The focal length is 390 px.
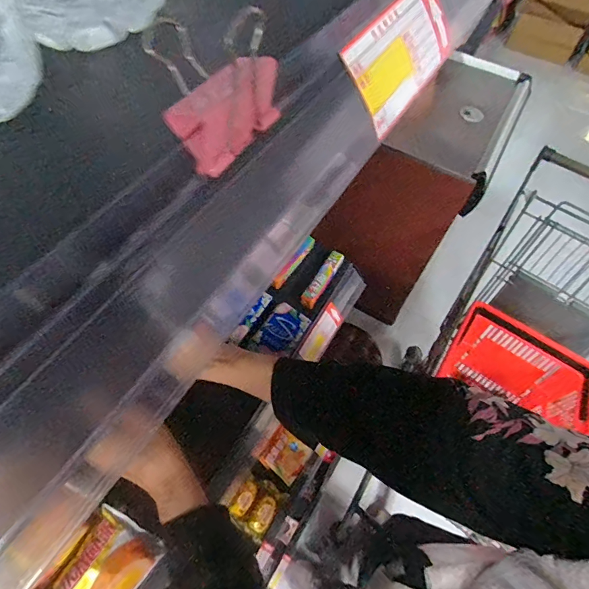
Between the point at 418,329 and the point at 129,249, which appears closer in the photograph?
the point at 129,249

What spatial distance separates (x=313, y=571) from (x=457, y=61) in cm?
161.8

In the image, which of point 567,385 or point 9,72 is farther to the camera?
point 567,385

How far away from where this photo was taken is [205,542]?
1.187 feet

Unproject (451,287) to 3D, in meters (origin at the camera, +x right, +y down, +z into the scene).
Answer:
(0.605, -0.027, 1.483)

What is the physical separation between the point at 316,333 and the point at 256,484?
0.543 meters

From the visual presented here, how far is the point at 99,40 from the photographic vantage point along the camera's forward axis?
0.140 meters

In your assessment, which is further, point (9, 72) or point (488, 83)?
point (488, 83)

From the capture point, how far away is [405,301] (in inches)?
59.97

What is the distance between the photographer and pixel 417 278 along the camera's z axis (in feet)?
4.838

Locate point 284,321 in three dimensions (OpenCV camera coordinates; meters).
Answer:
(-0.013, 0.034, 0.497)

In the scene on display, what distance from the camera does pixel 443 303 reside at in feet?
4.981

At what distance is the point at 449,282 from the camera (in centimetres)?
148.6

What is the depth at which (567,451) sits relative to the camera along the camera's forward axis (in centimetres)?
26.2

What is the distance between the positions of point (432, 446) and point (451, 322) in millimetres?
738

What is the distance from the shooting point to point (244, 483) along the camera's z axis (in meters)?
0.889

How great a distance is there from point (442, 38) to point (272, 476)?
91.7 centimetres

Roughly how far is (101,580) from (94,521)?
4.9cm

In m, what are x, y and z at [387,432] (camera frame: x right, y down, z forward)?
(0.088, 0.131, 0.366)

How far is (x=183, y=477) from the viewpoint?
364mm

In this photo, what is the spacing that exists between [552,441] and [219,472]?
2.514ft

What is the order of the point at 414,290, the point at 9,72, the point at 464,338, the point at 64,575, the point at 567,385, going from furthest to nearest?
1. the point at 414,290
2. the point at 464,338
3. the point at 567,385
4. the point at 64,575
5. the point at 9,72

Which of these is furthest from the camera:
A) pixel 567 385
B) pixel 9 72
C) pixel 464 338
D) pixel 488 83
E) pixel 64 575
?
pixel 488 83
